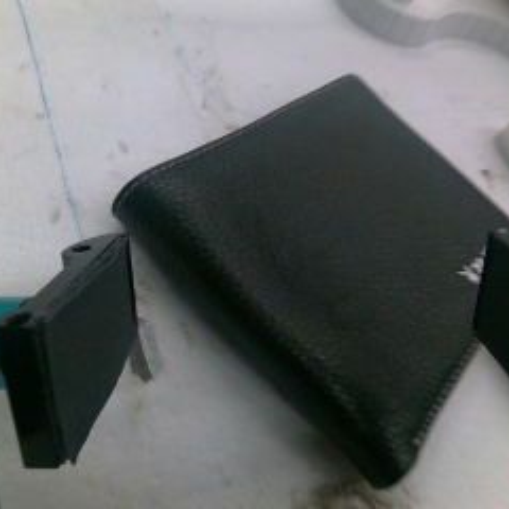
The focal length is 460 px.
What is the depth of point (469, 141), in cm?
21.3
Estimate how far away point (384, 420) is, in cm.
10.9
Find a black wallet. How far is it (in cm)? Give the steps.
Location: (310, 225)
Opposite edges: (224, 138), (460, 371)
Apparent size = √((460 - 224)² + (371 - 138)²) = 332 px
Physical size ≈ 9.6 cm
Distance from the camera = focal length · physical size / apparent size = 460 · 9.6 / 332 = 13.3 cm
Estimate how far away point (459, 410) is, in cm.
13.5
